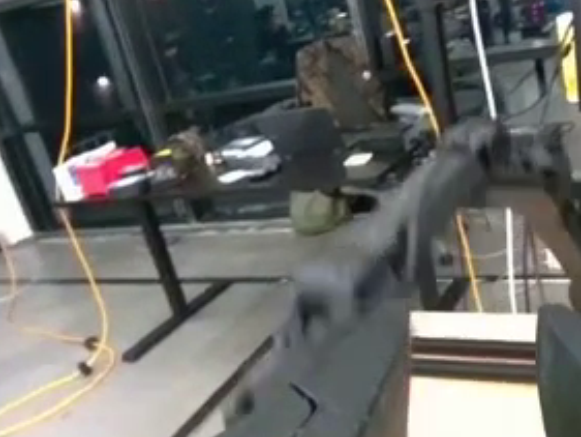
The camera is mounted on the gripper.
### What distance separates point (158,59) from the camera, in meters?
~4.266m

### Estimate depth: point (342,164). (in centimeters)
~243.4cm

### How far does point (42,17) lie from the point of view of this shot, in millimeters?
~4476mm

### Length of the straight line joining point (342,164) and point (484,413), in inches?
~64.9in

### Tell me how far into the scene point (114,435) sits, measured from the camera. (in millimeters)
~2600mm

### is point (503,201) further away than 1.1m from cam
no

